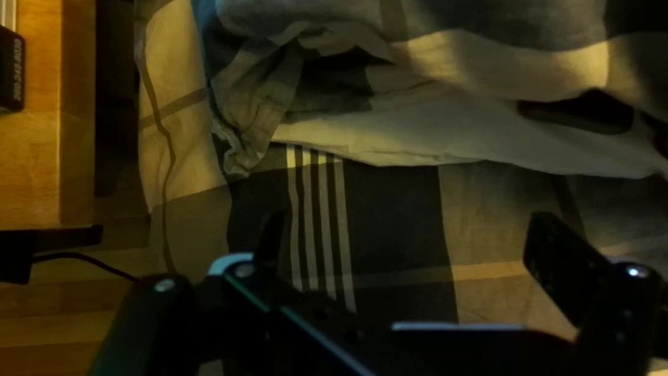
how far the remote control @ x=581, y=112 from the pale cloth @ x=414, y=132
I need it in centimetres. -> approx. 8.6 centimetres
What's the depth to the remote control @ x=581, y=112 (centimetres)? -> approx. 22.5 centimetres
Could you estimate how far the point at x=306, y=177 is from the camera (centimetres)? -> approx. 29.1 centimetres
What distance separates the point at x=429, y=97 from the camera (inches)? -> approx. 9.7 inches
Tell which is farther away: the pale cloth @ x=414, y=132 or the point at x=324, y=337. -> the pale cloth @ x=414, y=132
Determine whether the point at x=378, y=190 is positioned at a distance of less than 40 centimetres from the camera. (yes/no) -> yes
